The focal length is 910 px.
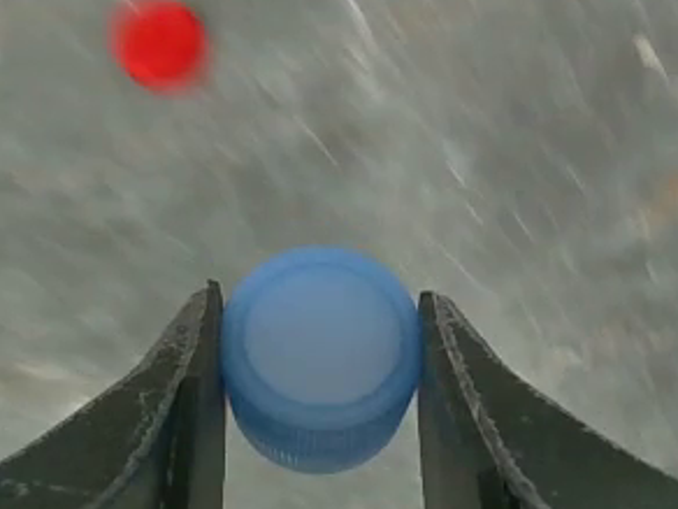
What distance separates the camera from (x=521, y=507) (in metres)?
0.072

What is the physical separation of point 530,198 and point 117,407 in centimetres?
23.0

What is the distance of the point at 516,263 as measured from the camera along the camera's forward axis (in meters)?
0.307

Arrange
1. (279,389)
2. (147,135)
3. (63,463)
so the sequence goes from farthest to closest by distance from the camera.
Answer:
(147,135) → (279,389) → (63,463)

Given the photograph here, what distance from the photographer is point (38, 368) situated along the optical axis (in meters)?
0.315

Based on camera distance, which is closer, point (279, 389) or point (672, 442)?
point (279, 389)

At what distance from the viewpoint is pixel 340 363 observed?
0.134 m

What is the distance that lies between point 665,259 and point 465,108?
84 mm

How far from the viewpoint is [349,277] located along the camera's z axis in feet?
0.470

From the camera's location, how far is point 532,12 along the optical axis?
31.4cm

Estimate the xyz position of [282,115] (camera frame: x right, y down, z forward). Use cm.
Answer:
(-2.0, -4.9, 31.7)

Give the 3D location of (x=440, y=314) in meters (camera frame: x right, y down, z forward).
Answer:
(0.015, 0.009, 0.134)

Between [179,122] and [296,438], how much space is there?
20.8 cm

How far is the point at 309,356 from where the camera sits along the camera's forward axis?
13.5 centimetres

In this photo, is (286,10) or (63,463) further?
(286,10)

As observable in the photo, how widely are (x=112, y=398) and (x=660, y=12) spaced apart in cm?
27.0

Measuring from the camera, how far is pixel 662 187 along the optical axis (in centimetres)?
30.6

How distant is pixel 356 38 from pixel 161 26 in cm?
6.9

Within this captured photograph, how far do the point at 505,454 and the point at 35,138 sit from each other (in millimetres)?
274

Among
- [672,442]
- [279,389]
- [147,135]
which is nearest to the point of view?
[279,389]

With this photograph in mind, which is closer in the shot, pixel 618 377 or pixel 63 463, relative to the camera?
pixel 63 463

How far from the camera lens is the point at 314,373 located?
13.3cm

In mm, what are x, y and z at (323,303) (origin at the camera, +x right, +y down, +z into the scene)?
(-2, 7, 140)
